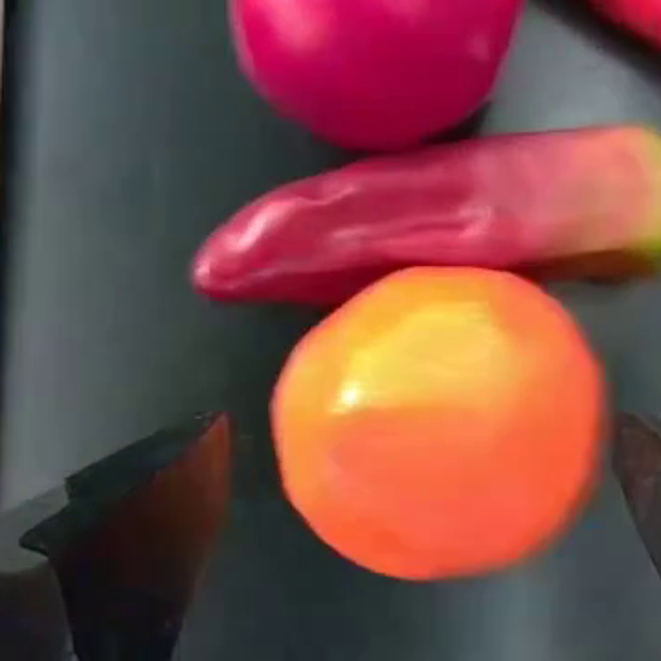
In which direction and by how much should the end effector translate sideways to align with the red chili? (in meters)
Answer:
0.007 metres to the right to line up with the red chili.
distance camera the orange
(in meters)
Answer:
Close to 0.109 metres.
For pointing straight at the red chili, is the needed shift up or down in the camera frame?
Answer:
Up.
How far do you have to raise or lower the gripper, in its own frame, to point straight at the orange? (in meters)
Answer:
0.003 metres up in the tool frame.
